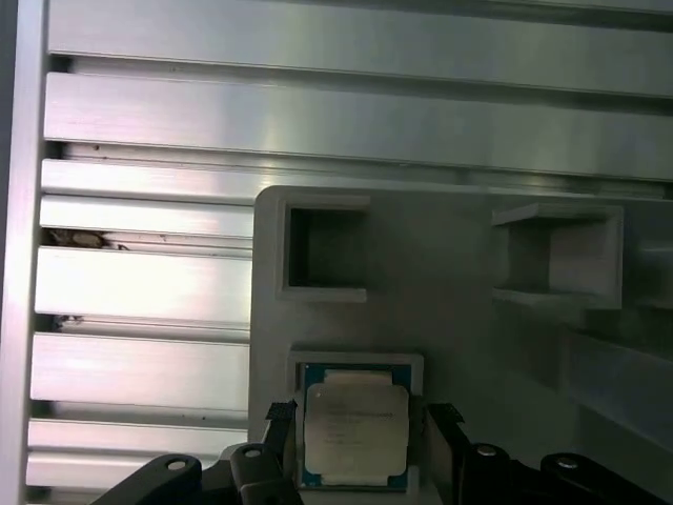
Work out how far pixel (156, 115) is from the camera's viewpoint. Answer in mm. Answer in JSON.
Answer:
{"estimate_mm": 190}
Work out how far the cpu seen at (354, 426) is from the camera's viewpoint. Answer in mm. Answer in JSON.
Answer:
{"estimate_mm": 172}
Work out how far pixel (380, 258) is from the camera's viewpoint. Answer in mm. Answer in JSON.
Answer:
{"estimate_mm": 187}
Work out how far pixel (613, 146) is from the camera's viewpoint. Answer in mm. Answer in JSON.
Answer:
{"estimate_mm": 196}
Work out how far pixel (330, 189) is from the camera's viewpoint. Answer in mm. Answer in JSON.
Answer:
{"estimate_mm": 183}
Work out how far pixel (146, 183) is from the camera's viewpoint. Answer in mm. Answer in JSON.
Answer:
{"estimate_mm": 191}
